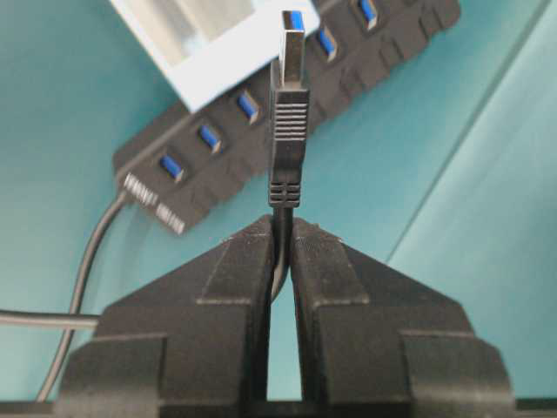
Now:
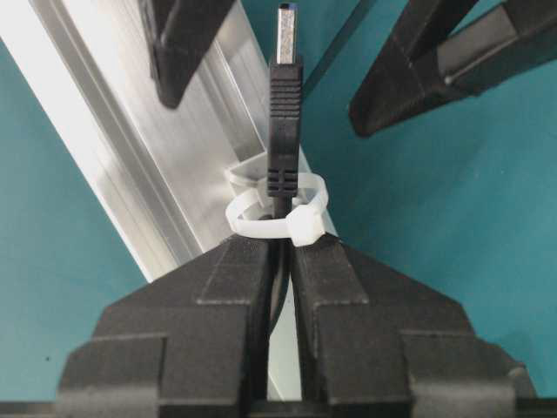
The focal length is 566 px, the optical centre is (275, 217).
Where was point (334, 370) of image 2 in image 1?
on the gripper
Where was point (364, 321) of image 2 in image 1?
on the gripper
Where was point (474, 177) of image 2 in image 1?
out of view
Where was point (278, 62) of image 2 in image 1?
moved
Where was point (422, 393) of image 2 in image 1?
on the gripper
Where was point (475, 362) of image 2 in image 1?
on the gripper
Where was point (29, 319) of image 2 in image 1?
out of view
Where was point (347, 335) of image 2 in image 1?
on the gripper
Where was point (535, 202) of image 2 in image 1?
out of view
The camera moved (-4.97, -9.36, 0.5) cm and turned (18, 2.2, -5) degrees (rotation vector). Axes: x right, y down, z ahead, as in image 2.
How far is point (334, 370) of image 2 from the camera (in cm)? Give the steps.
In image 1: it moves with the camera, so can't triangulate
Estimated depth ≈ 7.1 cm
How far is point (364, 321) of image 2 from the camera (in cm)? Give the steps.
In image 1: it moves with the camera, so can't triangulate
Estimated depth ≈ 8.0 cm
